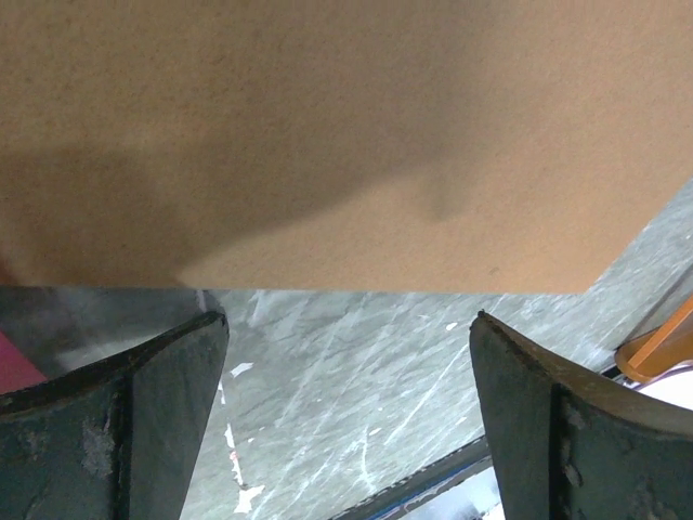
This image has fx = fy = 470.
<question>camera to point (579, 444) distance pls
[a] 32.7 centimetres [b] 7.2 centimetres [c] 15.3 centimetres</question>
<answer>[b] 7.2 centimetres</answer>
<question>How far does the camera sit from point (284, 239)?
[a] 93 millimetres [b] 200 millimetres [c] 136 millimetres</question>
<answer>[c] 136 millimetres</answer>
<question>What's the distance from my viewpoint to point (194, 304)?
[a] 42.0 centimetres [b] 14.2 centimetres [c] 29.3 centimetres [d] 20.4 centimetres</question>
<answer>[b] 14.2 centimetres</answer>
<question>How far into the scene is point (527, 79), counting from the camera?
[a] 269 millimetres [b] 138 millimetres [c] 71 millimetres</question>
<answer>[b] 138 millimetres</answer>
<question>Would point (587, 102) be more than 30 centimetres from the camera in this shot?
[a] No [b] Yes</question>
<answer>[a] No</answer>
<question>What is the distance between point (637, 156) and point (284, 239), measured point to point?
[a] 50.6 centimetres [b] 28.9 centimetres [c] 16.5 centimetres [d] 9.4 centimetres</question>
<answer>[c] 16.5 centimetres</answer>
